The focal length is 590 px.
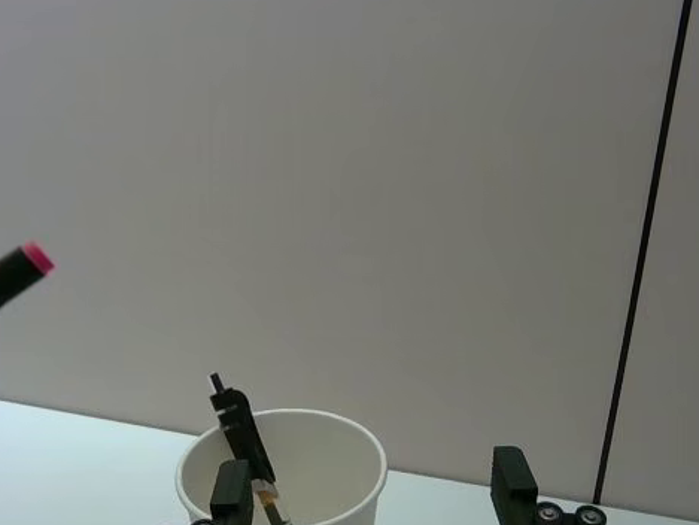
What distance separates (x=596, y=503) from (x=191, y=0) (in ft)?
1.323

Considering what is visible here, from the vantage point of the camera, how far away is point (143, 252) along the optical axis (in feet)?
1.372

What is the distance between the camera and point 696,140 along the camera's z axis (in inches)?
11.76

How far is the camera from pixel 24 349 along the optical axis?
47.9cm

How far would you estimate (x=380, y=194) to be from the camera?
356 millimetres

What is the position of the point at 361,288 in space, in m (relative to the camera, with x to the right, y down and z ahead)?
(0.008, 0.017, 0.378)

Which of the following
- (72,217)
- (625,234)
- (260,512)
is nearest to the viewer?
(260,512)

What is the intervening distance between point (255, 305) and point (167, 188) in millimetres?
97

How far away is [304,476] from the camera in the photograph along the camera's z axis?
27.6cm

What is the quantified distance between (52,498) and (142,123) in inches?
10.17

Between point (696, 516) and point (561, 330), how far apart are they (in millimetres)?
152

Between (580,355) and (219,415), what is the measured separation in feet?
0.708

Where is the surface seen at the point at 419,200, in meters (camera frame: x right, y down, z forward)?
(0.041, -0.036, 0.350)

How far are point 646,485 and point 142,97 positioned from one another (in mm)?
405

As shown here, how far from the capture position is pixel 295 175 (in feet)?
1.209

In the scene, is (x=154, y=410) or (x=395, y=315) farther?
(x=154, y=410)

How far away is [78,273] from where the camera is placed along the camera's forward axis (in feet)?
1.444

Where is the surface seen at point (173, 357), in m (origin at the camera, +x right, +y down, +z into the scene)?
(-0.132, 0.071, 0.438)

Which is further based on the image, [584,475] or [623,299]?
[584,475]

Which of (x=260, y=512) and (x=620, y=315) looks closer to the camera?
(x=260, y=512)

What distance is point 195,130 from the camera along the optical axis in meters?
0.379

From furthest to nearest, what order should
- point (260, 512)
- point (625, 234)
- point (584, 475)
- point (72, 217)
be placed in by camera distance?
point (72, 217)
point (584, 475)
point (625, 234)
point (260, 512)

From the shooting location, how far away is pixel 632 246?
32.2 cm
